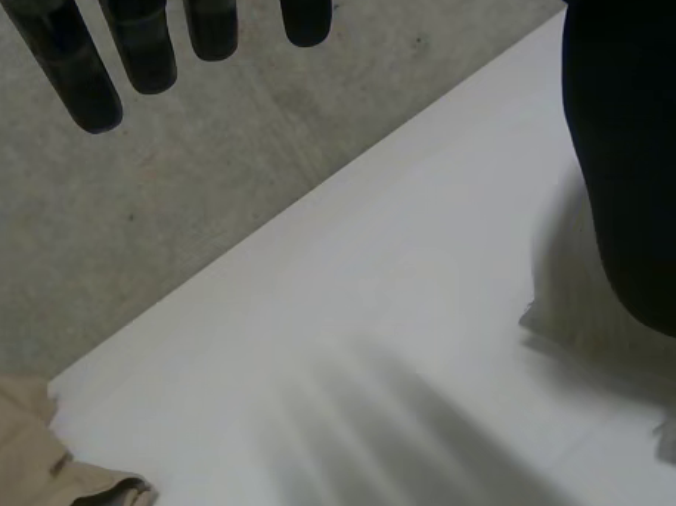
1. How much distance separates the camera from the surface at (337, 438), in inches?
~12 in
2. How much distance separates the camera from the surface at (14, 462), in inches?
~17 in
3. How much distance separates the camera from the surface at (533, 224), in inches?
~15 in
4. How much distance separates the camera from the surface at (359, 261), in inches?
~19 in
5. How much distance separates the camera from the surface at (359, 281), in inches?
~17 in
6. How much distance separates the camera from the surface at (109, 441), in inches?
~17 in
